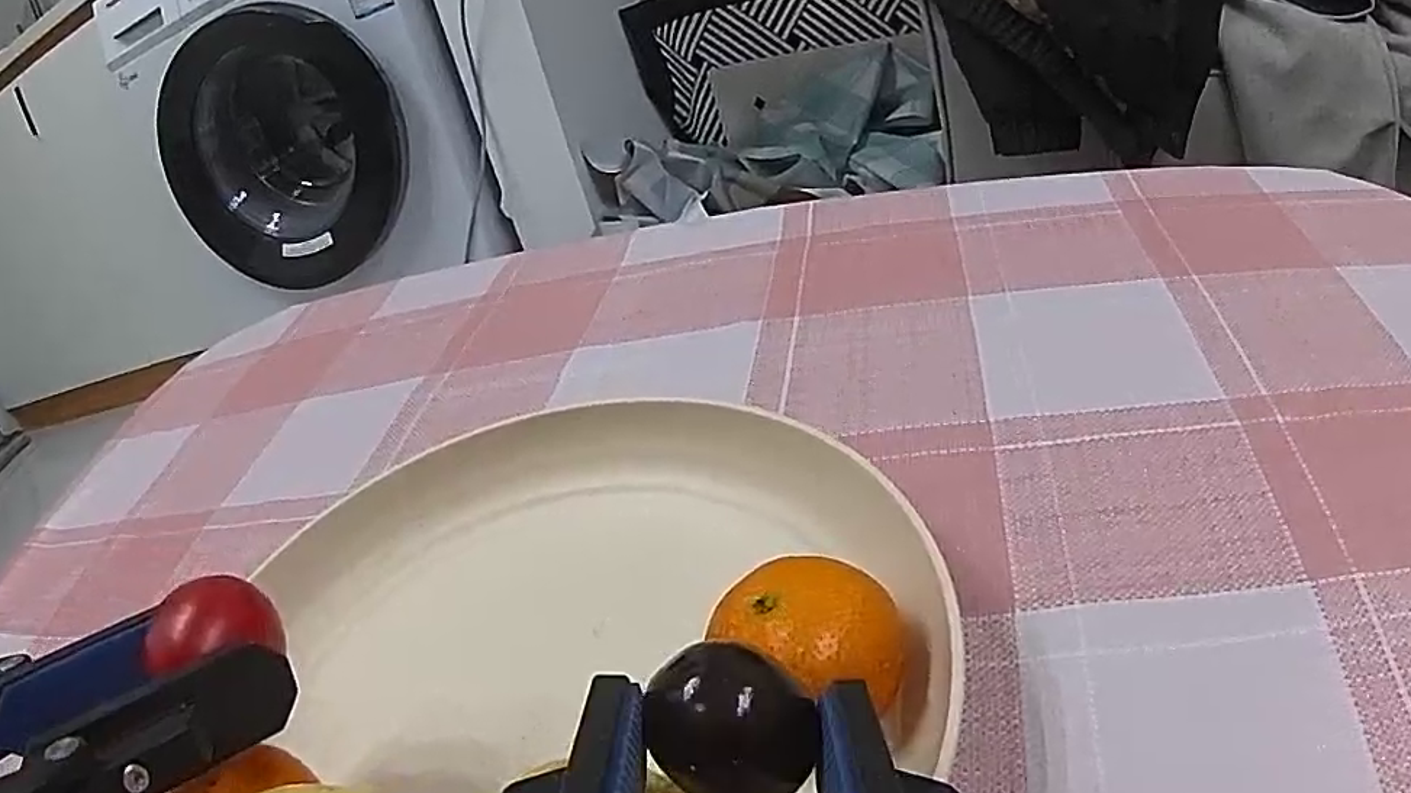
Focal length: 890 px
Given the location of the red tomato located at 213,615, what camera-frame translation (left/right, up/down, forward/back) would bring the dark purple fruit located at 728,719 to it? (Unit: cm)
Answer: 9.5 left, 0.7 up, 3.3 forward
if the fingers only open to 1 centimetre, is the dark purple fruit located at 728,719 narrow enough for them? Yes or no?
Answer: no
The cream plate located at 454,608 is fixed in place; which horizontal direction should the dark purple fruit located at 728,719 be shifted to reach it?
Answer: left
The dark purple fruit located at 728,719 doesn't move, so does the cream plate located at 454,608 have to travel farther from the camera or closer to the camera to get to it?
Answer: closer
